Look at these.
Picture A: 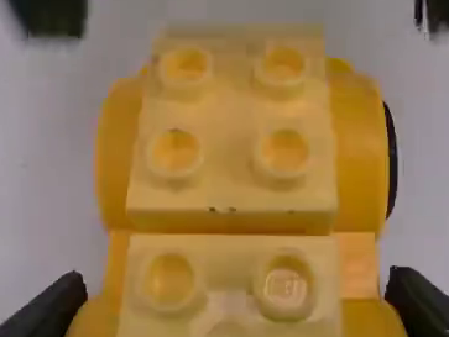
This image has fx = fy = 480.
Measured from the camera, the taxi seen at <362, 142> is 3.4 inches away.
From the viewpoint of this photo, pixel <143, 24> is 5.6 inches away.
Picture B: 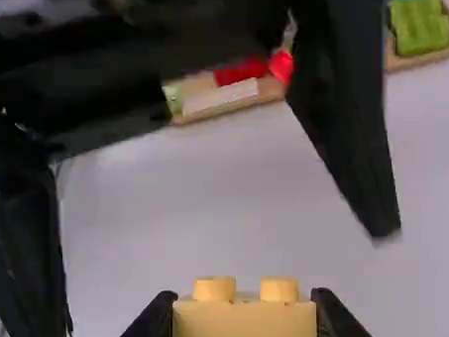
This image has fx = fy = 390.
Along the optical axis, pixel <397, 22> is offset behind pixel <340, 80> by 13.1 inches.
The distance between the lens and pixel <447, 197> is 12.9 inches.
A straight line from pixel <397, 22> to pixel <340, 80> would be 15.8 inches long.
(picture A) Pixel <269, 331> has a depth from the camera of 2.7 inches.
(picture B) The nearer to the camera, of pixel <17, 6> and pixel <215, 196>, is pixel <17, 6>.
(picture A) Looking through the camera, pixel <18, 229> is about 4.7 inches away.
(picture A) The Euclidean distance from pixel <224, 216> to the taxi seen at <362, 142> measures 1.2 inches.
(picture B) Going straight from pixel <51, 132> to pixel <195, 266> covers 10.1 inches.
